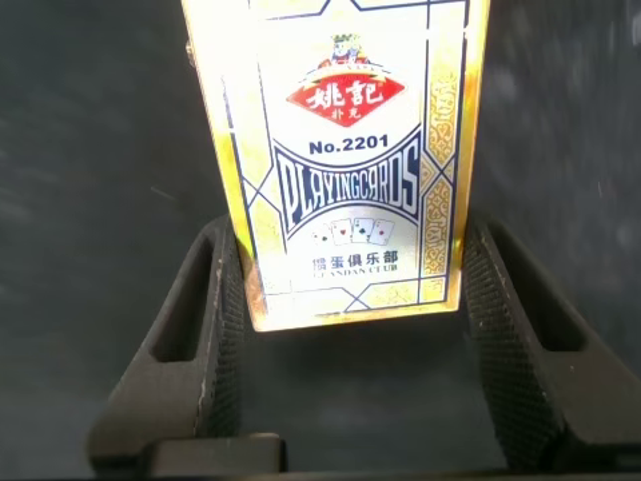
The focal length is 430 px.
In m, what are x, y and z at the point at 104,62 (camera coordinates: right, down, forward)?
(-0.078, -0.064, 0.153)

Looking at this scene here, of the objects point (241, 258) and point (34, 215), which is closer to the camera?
point (241, 258)

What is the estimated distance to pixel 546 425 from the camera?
7.0 centimetres

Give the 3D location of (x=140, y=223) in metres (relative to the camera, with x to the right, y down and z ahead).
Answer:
(-0.073, -0.007, 0.175)

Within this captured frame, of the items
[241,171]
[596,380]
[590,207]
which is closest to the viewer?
[596,380]

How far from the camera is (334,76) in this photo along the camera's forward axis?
0.088 m

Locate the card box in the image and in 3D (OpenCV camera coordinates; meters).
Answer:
[349,161], at (0.006, -0.018, 0.098)

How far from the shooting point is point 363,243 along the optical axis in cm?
10.9

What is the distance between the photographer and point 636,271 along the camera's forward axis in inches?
8.02

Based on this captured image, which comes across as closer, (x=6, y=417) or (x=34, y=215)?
(x=34, y=215)

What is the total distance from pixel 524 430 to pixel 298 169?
0.069m

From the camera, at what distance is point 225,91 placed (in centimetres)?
8.8

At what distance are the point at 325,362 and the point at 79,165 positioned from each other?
0.136 m

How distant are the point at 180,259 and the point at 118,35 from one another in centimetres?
8.8

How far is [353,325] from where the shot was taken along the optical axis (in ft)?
0.656

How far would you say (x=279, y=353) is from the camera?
7.91 inches

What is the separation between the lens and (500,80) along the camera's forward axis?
0.548ft

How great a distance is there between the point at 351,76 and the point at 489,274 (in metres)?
0.053
